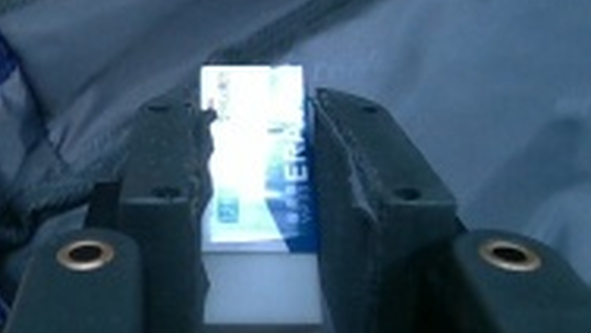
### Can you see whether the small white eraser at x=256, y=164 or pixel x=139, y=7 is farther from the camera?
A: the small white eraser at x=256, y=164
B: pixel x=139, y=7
B: pixel x=139, y=7

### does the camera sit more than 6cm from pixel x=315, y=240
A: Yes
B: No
A: Yes

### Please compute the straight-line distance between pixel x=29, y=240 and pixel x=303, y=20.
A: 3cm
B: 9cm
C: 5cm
B: 9cm

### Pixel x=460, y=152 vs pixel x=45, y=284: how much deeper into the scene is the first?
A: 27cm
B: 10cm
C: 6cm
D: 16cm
B: 10cm

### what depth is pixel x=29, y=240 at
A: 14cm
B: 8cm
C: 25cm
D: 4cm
A: 14cm

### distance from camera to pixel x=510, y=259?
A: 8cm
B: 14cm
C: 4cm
A: 8cm

